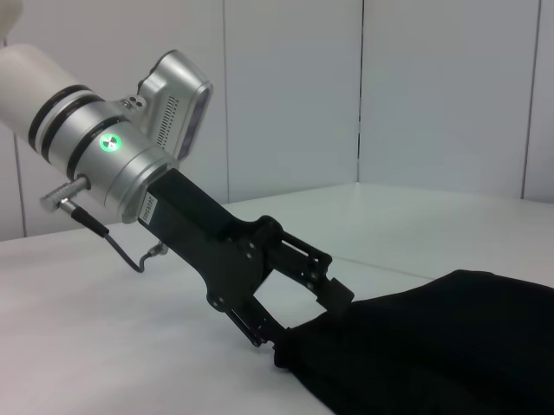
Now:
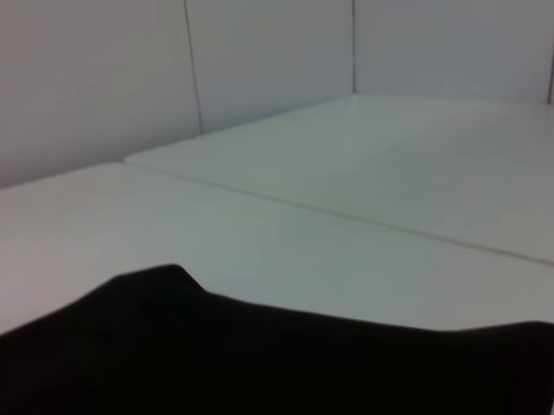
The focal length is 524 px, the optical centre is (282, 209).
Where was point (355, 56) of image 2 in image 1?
[360, 152]
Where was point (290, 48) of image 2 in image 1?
[307, 140]
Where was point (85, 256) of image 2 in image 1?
[154, 274]
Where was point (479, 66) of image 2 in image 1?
[464, 166]
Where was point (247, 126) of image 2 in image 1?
[267, 200]
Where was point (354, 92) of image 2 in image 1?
[357, 181]
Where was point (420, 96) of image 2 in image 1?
[415, 188]
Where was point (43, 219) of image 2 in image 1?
[112, 251]
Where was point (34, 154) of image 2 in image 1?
[94, 207]
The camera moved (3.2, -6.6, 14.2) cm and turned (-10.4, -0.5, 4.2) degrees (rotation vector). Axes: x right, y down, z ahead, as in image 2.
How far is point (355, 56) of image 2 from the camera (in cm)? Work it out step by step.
In image 1: (360, 152)
Lens distortion: small
Without the rotation = (360, 152) rotated by (10.4, 0.5, -4.2) degrees = (360, 47)
Shift in y = 47 - 56 = -9 px, too small to triangulate
Estimated depth ≈ 113.4 cm
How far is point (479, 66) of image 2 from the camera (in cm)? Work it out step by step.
In image 1: (464, 166)
Lens distortion: small
Without the rotation = (464, 166) rotated by (10.4, 0.5, -4.2) degrees = (468, 53)
Shift in y = 53 - 66 = -13 px
Pixels from centre = 53 - 209 = -156 px
Depth = (focal length · move down - pixels from centre · move ahead) / shift = (524 · (-6.6) - (-156) · 14.2) / (-13) = (-3458.4 - (-2215.2)) / (-13) = -1243.2 / (-13) = 95.6 cm
